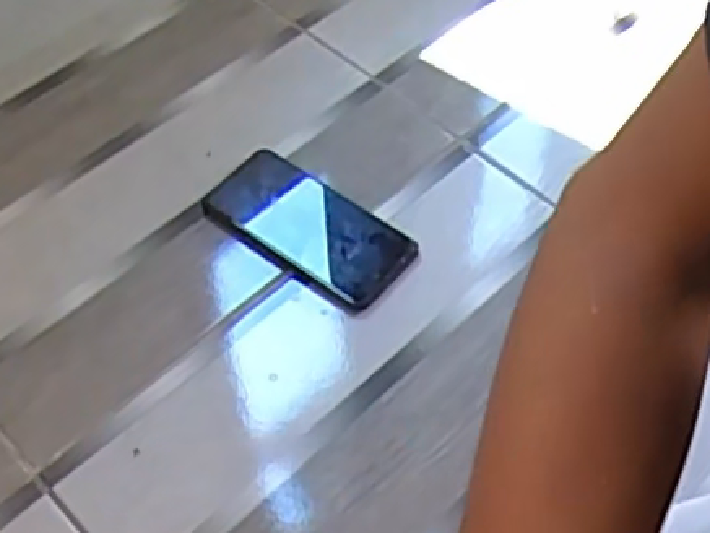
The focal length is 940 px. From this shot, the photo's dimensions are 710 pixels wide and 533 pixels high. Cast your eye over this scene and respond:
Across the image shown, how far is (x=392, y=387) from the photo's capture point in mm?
641

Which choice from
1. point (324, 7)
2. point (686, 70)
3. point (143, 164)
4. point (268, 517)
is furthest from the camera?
point (324, 7)

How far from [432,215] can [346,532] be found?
10.27 inches

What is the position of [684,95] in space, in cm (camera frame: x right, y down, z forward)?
(10.7, -5.5, 30.2)

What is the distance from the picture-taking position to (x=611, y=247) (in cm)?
30.1

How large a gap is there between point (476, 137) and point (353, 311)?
20.6 cm

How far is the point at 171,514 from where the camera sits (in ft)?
1.942

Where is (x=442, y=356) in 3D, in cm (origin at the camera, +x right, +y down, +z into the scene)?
(6.1, 6.3, 65.4)

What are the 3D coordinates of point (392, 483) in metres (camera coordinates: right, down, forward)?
(0.024, 0.138, 0.599)

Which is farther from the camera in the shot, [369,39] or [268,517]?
[369,39]

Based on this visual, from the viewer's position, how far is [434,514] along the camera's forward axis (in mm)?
583

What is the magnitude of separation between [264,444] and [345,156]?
0.835 ft

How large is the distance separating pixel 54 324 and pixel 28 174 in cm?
14.7

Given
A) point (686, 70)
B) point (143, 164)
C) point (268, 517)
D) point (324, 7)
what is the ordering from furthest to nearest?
point (324, 7) > point (143, 164) > point (268, 517) > point (686, 70)

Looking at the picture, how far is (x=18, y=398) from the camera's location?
0.645 meters

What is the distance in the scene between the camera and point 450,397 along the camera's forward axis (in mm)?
638

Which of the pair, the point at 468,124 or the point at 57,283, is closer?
the point at 57,283

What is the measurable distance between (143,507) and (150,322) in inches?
5.56

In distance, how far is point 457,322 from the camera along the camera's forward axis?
2.194ft

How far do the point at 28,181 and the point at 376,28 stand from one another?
1.099 feet

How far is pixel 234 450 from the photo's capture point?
24.19 inches

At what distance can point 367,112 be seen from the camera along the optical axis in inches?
31.48

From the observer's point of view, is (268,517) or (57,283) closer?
(268,517)
